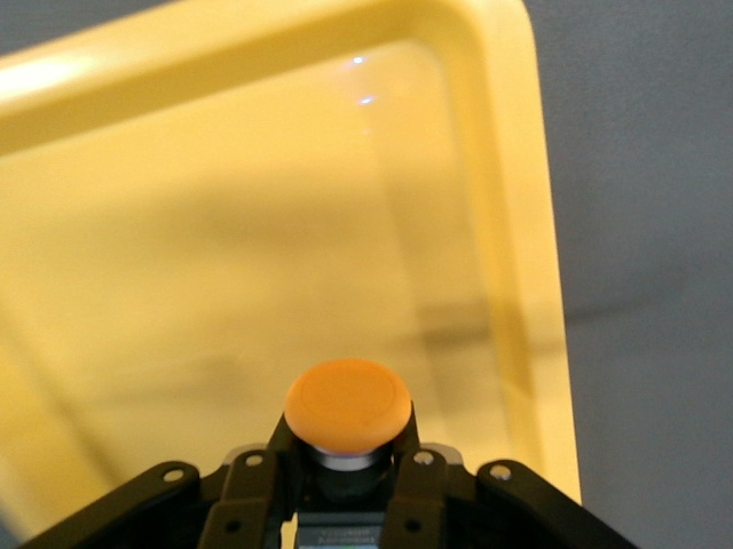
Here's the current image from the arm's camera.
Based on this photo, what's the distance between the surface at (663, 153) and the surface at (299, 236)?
about 5.7 in
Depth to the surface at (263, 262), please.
about 7.3 in
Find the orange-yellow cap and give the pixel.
(346, 403)
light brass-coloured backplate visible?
no
